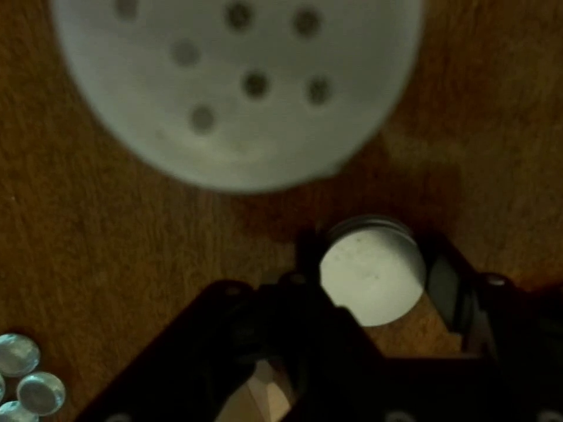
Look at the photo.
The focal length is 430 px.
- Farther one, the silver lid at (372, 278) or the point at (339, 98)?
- The silver lid at (372, 278), it's more distant.
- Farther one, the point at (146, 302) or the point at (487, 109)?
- The point at (146, 302), it's more distant.
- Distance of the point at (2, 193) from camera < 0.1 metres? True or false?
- false
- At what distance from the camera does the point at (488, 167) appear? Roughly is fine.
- Maybe 0.16 metres.
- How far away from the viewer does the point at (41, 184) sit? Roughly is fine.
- 0.16 metres or so.
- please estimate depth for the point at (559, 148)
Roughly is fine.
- 0.15 metres.
